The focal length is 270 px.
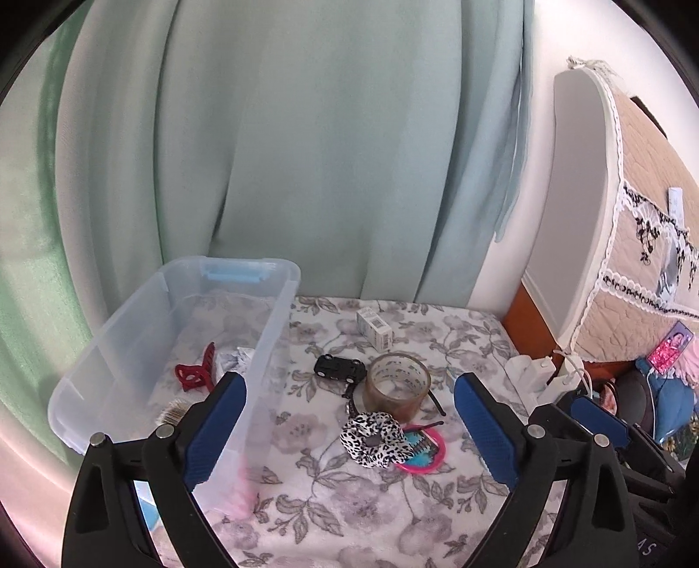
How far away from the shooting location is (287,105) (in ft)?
0.955

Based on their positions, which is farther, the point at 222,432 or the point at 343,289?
the point at 343,289

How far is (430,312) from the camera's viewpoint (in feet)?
1.757

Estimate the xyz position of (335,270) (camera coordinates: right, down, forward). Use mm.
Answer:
(-24, -54, 500)

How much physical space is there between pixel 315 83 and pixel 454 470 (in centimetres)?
53.6

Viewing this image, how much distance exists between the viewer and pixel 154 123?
0.257 m

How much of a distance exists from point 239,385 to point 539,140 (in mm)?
566

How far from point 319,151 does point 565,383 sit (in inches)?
19.28

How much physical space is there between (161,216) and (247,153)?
0.573ft

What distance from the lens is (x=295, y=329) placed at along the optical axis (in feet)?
1.547

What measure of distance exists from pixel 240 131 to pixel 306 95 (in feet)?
0.349

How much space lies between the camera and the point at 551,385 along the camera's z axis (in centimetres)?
29.2

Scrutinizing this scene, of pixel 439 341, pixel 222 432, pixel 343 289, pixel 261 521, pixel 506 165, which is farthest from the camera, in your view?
pixel 343 289

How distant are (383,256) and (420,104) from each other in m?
0.260

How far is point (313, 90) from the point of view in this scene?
28.3 cm

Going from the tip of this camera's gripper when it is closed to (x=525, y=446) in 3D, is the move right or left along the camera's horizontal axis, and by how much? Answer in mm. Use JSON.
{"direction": "right", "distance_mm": 54}

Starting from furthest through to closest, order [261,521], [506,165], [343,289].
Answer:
[343,289], [506,165], [261,521]

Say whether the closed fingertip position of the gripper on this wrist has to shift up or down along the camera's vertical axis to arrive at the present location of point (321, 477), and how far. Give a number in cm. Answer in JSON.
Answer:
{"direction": "down", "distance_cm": 16.9}

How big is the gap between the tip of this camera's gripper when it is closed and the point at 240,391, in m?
0.054

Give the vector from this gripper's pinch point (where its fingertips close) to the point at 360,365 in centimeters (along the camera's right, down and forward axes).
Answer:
(1.8, 6.0, 24.7)

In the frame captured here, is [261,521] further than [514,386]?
No

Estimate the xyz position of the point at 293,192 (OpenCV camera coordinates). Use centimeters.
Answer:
(-8.3, -16.4, 38.3)

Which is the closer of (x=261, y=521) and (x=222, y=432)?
(x=222, y=432)

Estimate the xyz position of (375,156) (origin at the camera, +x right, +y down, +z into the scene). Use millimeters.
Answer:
(41, -211, 356)

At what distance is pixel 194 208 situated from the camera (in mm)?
375

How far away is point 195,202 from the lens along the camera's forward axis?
1.211ft

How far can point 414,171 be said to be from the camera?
35.4cm
